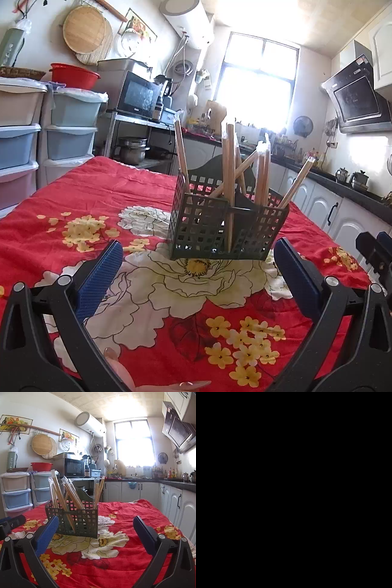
Q: Checking: how far is the spot at pixel (95,459) from my camera right now?
A: 233.4 cm
Q: Camera-to-spot at pixel (140,435) range?
A: 213.7 cm
Q: Give the 3D distance separating the spot at pixel (110,498) and the spot at pixel (35,484).
A: 160.1 cm
